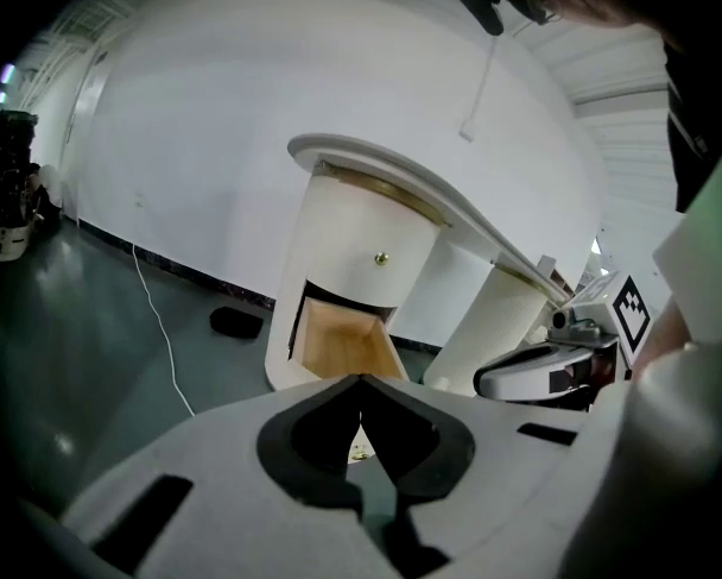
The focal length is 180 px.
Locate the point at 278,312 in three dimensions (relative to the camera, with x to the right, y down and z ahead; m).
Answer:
(-0.246, 0.068, 0.503)

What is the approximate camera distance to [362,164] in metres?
0.268

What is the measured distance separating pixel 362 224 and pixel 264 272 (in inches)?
30.53

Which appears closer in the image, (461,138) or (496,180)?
(461,138)

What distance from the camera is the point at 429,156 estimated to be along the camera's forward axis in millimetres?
758

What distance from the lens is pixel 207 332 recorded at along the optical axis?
659 mm

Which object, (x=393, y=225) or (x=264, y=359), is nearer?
(x=393, y=225)

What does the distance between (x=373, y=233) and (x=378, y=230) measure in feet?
0.039

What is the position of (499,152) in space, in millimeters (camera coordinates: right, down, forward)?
(828, -812, 752)

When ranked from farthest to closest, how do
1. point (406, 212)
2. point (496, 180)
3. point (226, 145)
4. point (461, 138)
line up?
point (496, 180), point (461, 138), point (226, 145), point (406, 212)

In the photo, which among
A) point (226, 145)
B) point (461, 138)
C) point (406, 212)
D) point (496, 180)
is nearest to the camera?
point (406, 212)

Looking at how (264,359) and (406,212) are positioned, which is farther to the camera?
(264,359)

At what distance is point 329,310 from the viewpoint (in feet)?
1.594

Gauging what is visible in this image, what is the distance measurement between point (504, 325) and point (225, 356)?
1.202 m

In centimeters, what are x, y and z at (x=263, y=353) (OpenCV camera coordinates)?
(-44.1, 29.1, 72.1)

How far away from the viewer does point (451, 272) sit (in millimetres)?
1012

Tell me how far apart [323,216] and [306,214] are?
6.0cm

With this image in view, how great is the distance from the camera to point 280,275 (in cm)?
91.8

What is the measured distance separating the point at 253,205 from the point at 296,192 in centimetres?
23.2

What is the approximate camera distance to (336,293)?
39.3cm

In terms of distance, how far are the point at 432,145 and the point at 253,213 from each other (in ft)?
3.218

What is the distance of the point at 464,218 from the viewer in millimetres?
333

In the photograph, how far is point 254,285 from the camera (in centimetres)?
92.4
